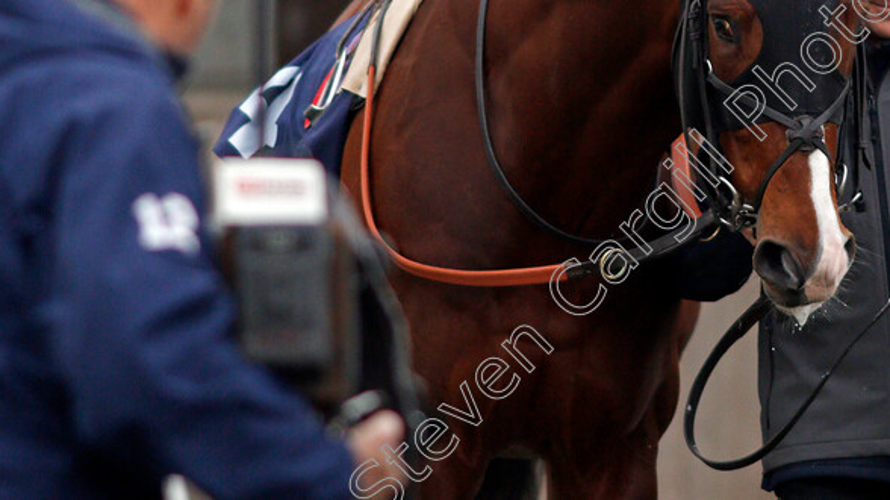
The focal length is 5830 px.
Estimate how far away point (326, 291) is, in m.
7.103
